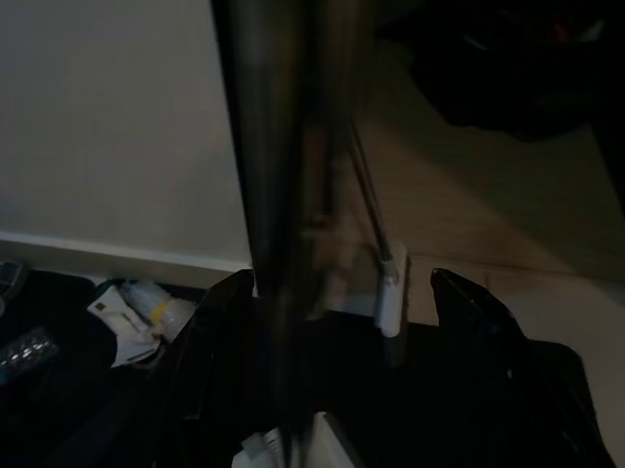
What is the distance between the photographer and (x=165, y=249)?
764 mm

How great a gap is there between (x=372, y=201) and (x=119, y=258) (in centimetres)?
46.8

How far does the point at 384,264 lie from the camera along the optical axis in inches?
29.05

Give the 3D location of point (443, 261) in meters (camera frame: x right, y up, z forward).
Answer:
(0.269, -0.056, 0.897)

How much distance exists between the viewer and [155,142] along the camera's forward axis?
58.6cm

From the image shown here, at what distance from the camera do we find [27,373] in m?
0.703

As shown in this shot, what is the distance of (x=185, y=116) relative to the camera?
0.547m

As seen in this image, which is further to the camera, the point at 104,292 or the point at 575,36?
the point at 575,36

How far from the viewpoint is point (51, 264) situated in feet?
2.697

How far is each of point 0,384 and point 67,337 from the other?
4.38 inches

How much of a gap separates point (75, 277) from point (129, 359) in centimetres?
23.0

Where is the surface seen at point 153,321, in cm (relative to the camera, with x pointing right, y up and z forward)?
(-27.0, -14.9, 73.8)

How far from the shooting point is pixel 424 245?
36.21 inches

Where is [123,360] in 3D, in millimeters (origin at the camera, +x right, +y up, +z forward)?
(-306, -206, 706)

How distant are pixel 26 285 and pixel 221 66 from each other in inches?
23.98

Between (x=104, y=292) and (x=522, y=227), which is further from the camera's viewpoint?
(x=522, y=227)

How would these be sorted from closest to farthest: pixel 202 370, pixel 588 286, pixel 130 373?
pixel 202 370 → pixel 130 373 → pixel 588 286

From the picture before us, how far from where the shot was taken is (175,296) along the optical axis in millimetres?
800

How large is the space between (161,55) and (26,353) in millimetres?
538

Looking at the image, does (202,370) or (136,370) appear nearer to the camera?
(202,370)

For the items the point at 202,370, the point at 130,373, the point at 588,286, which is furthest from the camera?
the point at 588,286

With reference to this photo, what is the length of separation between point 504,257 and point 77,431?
83.2 centimetres

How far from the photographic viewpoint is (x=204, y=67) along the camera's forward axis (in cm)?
49.3
